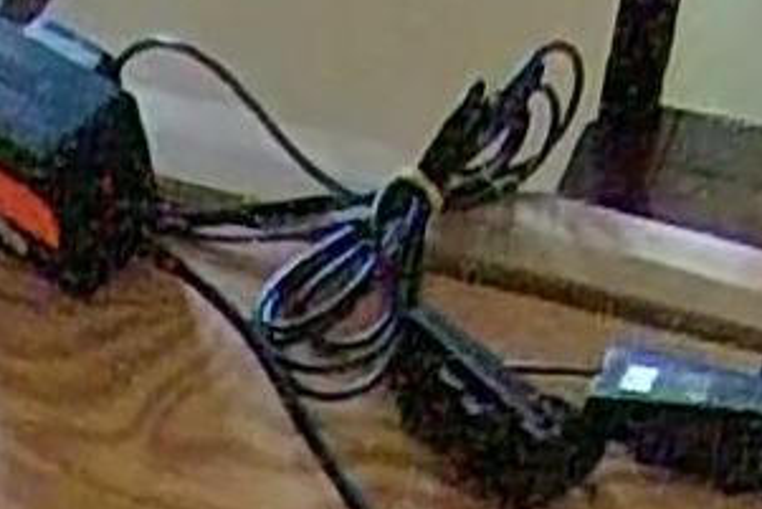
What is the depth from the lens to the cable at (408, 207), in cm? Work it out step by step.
Edges: (278, 364), (583, 75)
Physical size parallel to the image plane: about 15.8 cm
Size in pixels = sqrt((583 - 278)^2 + (364 - 75)^2) = 420 px
Focal length: about 1720 px
Distance = focal length * physical size / size in pixels = 1720 * 15.8 / 420 = 64.7 cm
